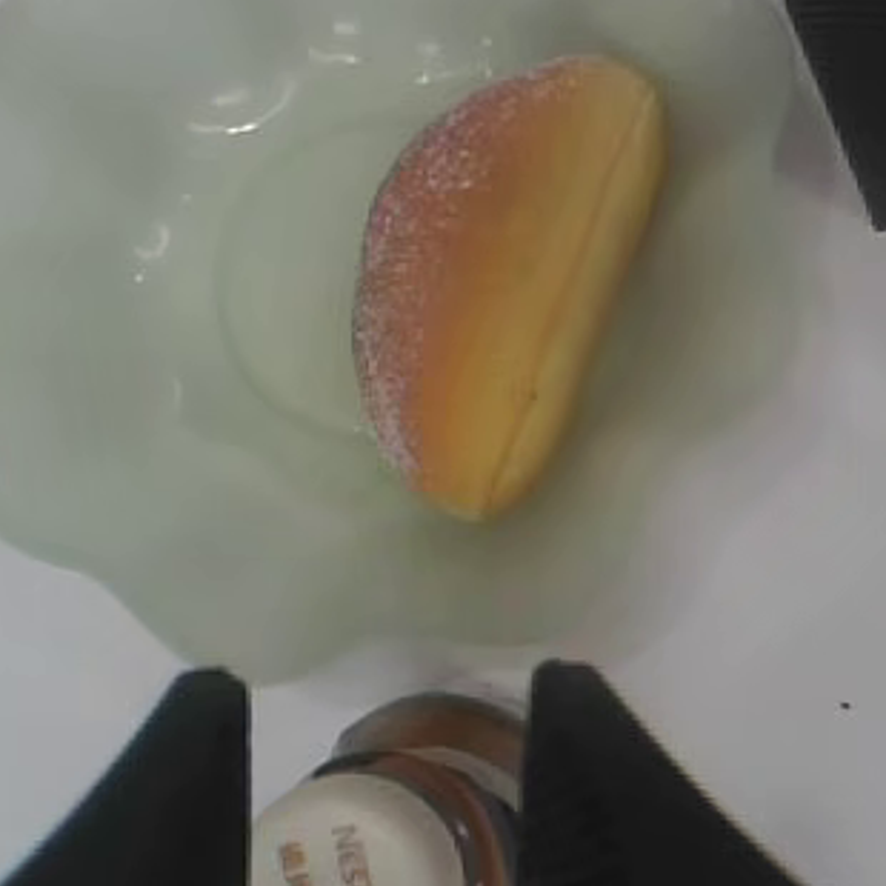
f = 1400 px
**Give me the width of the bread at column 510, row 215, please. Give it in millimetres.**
59 millimetres

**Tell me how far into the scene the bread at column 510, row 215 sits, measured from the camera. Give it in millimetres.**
316 millimetres

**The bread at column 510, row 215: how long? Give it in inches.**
4.2 inches

